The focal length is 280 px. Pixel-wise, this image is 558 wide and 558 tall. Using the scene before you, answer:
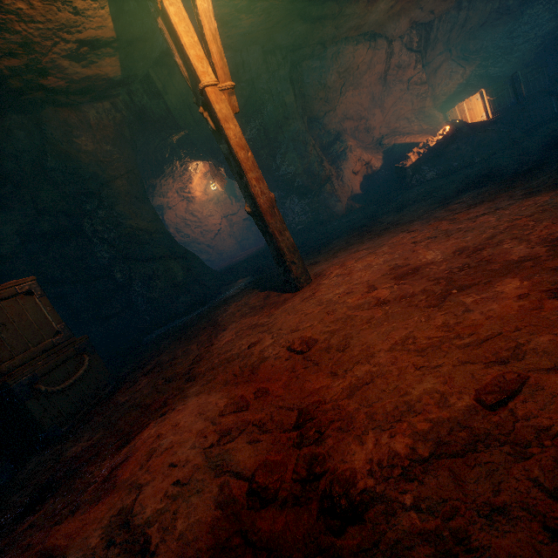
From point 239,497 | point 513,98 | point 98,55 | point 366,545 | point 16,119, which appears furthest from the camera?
point 513,98

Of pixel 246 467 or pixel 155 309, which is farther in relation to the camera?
pixel 155 309

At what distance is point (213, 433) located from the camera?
1.76 m

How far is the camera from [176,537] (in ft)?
4.08

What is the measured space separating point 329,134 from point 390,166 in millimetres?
2789

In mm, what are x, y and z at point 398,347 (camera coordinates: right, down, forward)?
(752, 429, 1749)

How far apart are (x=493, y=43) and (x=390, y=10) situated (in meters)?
5.18

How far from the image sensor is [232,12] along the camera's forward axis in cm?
557

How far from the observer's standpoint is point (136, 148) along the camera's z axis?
291 inches

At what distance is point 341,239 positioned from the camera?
6281 mm

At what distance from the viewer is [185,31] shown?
132 inches

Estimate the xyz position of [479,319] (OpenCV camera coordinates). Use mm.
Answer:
(1161, 235, 1619)

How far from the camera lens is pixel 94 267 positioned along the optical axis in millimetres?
6785

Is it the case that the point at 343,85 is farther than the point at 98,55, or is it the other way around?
the point at 343,85

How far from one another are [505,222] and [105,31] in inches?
243

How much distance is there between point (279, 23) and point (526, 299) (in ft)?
26.0

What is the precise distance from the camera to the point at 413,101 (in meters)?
11.8

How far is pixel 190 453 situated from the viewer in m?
1.64

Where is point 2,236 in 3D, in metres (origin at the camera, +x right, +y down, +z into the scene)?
(-5.70, -0.87, 5.75)

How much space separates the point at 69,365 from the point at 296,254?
123 inches

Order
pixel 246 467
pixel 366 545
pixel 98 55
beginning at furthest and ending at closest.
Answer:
pixel 98 55 > pixel 246 467 > pixel 366 545

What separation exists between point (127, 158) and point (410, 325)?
726 centimetres

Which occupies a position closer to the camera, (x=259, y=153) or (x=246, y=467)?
(x=246, y=467)
